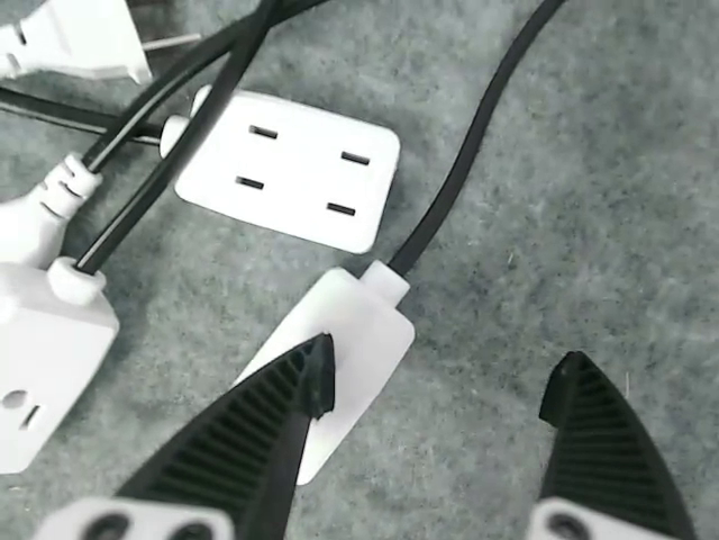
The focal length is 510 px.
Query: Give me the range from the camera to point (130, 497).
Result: approx. 7.6 centimetres
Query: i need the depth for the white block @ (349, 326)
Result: approx. 12.4 centimetres
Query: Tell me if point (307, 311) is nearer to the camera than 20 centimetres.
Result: yes
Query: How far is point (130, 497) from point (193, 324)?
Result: approx. 6.6 centimetres
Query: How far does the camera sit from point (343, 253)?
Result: approx. 13.9 centimetres
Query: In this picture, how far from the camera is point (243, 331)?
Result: approx. 13.9 centimetres
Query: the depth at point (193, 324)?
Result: approx. 13.8 centimetres
